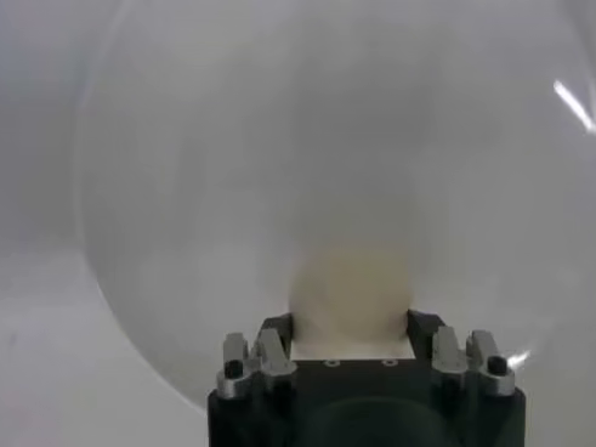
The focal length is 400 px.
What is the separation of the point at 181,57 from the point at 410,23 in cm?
13.1

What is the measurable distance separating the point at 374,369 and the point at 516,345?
0.174m

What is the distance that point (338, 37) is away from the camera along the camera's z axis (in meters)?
0.228

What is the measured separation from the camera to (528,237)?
0.263m

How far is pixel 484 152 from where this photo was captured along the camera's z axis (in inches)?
9.85

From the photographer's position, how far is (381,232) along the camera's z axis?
25.1cm

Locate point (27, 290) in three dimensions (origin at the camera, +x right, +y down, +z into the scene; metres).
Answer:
(-0.150, 0.038, 0.234)

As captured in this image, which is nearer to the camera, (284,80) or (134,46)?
(134,46)

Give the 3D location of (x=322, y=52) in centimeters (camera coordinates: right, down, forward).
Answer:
(1.4, -9.7, 22.8)

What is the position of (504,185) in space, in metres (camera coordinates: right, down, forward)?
(0.138, -0.026, 0.255)

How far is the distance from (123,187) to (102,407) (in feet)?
0.445

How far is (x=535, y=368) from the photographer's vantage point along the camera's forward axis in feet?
0.929

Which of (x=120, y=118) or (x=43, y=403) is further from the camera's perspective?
(x=43, y=403)

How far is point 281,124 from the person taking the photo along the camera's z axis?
0.764ft

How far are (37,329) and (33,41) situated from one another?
155 mm

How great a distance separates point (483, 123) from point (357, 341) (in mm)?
158

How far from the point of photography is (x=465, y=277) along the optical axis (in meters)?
0.262

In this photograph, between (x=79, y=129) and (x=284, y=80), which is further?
(x=284, y=80)

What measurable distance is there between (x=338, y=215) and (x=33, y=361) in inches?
7.68

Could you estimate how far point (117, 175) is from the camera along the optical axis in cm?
21.5

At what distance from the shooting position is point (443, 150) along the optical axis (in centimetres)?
24.7
